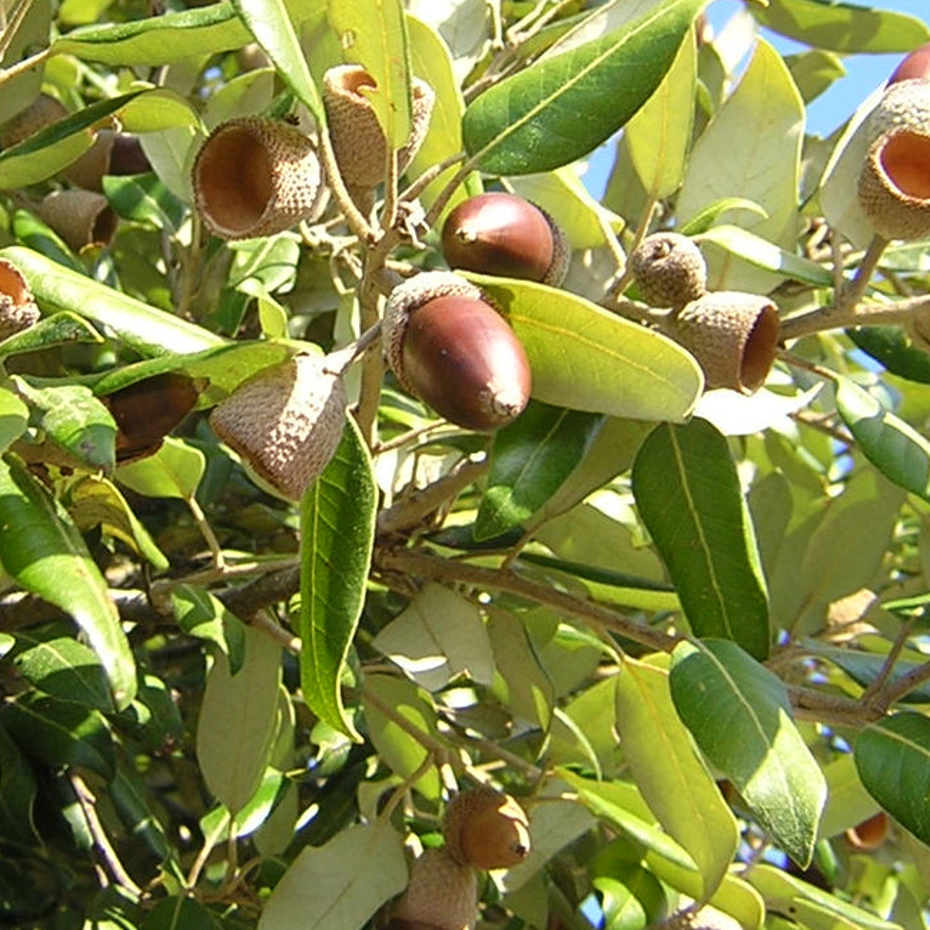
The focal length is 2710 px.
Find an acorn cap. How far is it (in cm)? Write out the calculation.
Pixel: (286, 421)
Edges: (251, 470), (331, 358)
Apparent size = sqrt((331 - 251)^2 + (470 - 358)^2) = 138 px
Real size: about 1.6 cm
Depth = focal length * real size / apparent size = 2710 * 1.6 / 138 = 31.4 cm
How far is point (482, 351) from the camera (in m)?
0.307
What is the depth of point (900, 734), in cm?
34.2
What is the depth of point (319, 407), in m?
0.313
